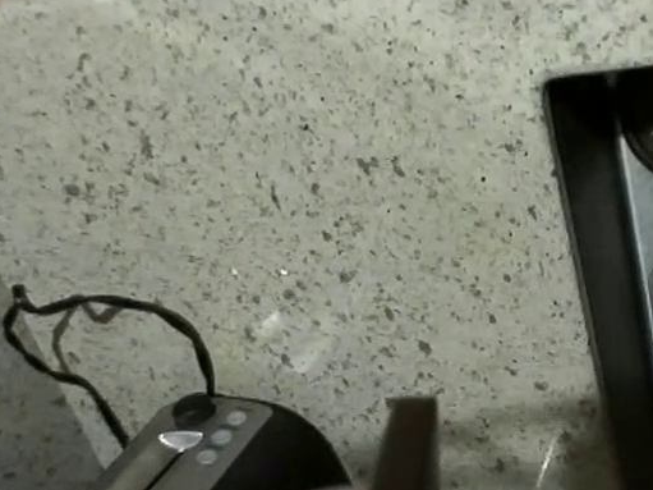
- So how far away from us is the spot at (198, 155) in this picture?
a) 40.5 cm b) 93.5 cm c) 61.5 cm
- c
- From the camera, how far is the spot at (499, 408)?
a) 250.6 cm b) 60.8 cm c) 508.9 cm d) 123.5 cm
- b
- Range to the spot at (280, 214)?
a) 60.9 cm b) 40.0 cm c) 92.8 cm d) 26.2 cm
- a
